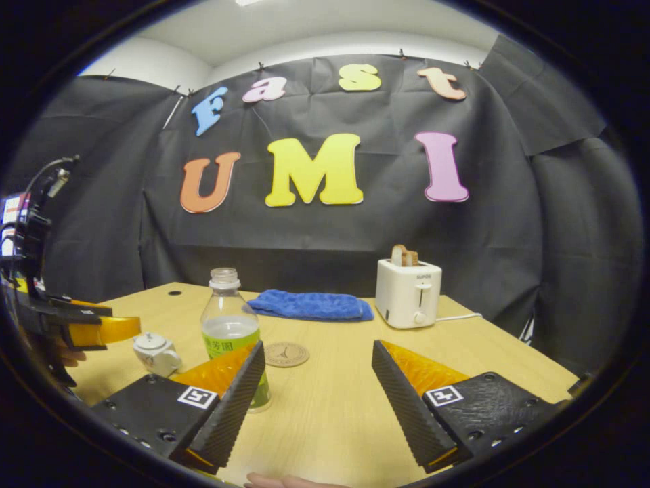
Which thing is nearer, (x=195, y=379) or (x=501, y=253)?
(x=195, y=379)

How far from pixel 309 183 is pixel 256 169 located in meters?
0.258

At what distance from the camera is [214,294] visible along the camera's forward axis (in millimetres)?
194

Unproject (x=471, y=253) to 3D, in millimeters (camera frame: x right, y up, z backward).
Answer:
(512, -32, -633)

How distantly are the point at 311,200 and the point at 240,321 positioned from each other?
0.645m

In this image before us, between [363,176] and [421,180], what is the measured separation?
0.678ft

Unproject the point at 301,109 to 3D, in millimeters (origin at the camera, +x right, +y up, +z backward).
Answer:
(-101, 695, -808)

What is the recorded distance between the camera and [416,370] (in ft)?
0.300

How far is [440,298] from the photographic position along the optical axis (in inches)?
25.78

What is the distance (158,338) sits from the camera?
237 millimetres

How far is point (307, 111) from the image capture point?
80.3 cm

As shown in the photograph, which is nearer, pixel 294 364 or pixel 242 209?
pixel 294 364

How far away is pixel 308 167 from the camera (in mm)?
787

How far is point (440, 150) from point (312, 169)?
0.495m

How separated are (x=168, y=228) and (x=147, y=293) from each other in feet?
1.460

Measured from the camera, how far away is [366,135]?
0.741m

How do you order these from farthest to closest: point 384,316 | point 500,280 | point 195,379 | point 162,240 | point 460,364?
point 162,240 > point 500,280 > point 384,316 > point 460,364 > point 195,379

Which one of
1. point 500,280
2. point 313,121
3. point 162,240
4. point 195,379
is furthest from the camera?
point 162,240

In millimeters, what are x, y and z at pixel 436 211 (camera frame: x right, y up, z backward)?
(378, 125, -663)

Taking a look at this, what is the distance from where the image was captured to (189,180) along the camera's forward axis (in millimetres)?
924

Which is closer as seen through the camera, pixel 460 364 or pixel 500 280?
pixel 460 364

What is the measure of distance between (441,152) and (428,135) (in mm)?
90

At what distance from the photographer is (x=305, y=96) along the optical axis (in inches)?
31.78
